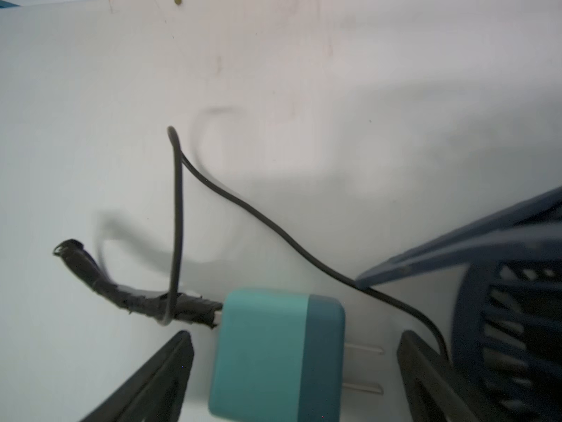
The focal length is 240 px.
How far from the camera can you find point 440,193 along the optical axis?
0.363 ft

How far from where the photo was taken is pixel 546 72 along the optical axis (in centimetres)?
11.6

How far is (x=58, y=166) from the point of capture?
14.5 centimetres

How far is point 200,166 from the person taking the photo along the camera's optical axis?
5.20 inches

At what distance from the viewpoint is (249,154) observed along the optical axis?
129 millimetres

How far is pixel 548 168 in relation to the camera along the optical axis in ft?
0.35

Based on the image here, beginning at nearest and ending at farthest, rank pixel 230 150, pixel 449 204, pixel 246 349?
pixel 246 349, pixel 449 204, pixel 230 150

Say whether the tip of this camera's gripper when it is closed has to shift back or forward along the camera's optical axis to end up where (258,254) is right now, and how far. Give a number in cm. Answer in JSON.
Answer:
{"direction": "forward", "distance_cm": 2.2}

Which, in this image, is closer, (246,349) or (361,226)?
(246,349)

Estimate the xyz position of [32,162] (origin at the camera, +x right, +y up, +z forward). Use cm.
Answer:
(-14.7, 2.7, 14.9)

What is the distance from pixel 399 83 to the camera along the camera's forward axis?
0.13 m

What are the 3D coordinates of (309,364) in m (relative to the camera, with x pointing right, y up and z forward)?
(0.010, -0.049, 0.082)

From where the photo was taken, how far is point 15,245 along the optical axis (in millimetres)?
137

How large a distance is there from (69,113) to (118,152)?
0.05 meters

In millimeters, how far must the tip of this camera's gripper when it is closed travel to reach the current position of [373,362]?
36

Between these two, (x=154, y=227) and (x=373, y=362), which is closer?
(x=373, y=362)

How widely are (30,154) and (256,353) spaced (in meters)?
0.17

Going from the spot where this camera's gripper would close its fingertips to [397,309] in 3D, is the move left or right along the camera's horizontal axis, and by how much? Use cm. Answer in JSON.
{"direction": "right", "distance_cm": 4.6}

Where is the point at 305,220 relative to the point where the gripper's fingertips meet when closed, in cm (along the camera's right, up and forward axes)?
(0.6, 4.5, 2.2)

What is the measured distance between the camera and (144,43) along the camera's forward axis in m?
0.16

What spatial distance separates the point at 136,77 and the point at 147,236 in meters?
0.10

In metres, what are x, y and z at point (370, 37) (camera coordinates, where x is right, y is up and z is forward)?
(0.053, 0.095, 0.135)

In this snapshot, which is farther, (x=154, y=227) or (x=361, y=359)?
(x=154, y=227)

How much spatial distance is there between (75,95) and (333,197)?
6.77 inches

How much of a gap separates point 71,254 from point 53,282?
25 mm

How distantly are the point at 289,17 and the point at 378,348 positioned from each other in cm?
17.8

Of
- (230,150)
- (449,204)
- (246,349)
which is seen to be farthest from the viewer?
(230,150)
